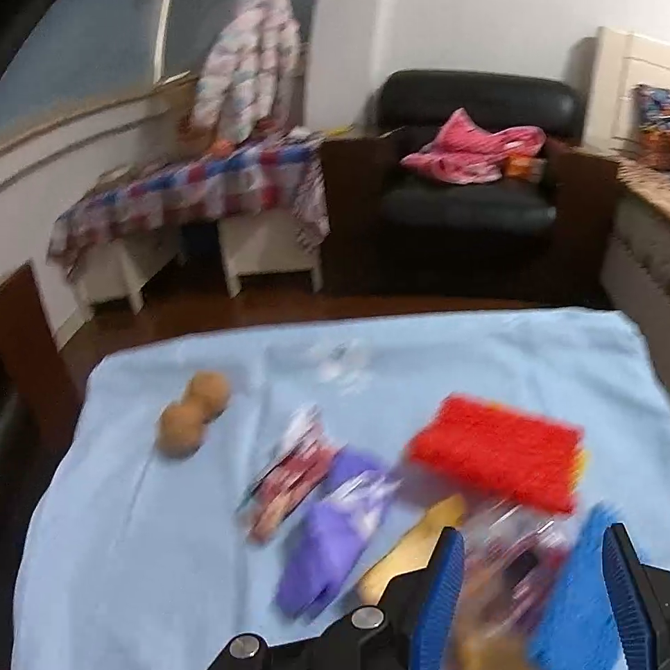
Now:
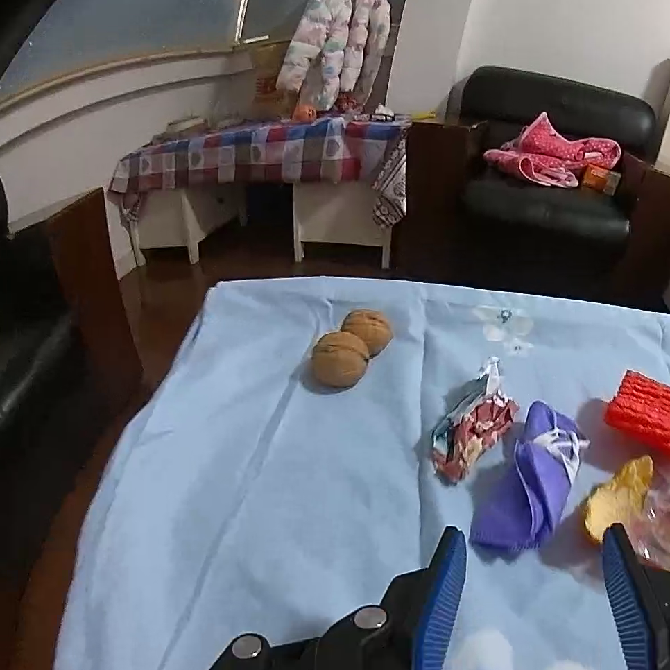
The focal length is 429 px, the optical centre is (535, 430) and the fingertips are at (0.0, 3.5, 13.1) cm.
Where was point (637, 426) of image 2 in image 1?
[441, 464]
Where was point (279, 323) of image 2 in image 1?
[142, 396]
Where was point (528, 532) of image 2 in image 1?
[307, 598]
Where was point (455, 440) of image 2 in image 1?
[262, 501]
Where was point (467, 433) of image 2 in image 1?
[269, 494]
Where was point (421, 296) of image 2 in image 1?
[263, 345]
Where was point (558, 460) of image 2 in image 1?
[346, 515]
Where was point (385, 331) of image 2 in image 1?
[224, 390]
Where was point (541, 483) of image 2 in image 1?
[316, 547]
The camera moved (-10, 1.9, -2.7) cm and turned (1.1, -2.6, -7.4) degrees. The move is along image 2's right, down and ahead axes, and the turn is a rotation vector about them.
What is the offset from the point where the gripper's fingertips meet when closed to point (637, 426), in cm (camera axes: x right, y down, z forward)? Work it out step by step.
Same point in image 1: (441, 464)
Lens distortion: small
Corrected for the turn = (441, 464) rotated by (-1.1, 2.6, 7.4) degrees = (457, 461)
Shift in x = 457 - 637 = -180 px
Pixels from centre = 457 - 535 = -78 px
Depth = (focal length * move right - pixels from centre * move ahead) / shift = (429 * (-10) - (-78) * (-2.7)) / (-180) = (-4290 - 210.6) / (-180) = -4500.6 / (-180) = 25.0 cm
Right of the camera = (x - centre x) * depth / focal length = (637 - 535) * 25.0 / 429 = 5.9 cm
Down from the camera = (y - centre y) * depth / focal length = (426 - 430) * 25.0 / 429 = -0.2 cm
Offset = (right, down, depth) - fingertips = (5.9, -0.2, 25.0) - (0.0, 3.5, 13.1) = (5.9, -3.7, 11.9) cm
Between the fingers? no
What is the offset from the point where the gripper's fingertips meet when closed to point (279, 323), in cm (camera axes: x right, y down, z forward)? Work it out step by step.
Same point in image 1: (142, 396)
Lens distortion: too large to triangulate
Estimated depth: about 27.1 cm
Right of the camera: about -19.2 cm
Down from the camera: about -8.0 cm
Offset = (right, down, depth) - fingertips = (-19.2, -8.0, 27.1) - (0.0, 3.5, 13.1) = (-19.2, -11.5, 14.0) cm
Between the fingers? no
